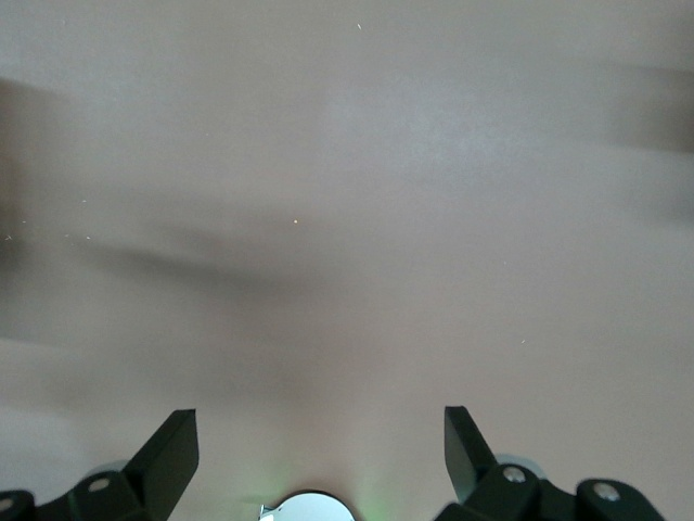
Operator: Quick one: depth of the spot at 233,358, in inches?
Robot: 26.1 in
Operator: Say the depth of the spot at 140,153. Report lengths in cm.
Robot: 59.3 cm
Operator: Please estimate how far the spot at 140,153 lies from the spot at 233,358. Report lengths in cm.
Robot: 33.5 cm
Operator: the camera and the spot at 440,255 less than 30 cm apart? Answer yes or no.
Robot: No
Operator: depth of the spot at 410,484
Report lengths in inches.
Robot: 27.8 in
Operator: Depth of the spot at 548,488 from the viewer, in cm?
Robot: 10.3 cm
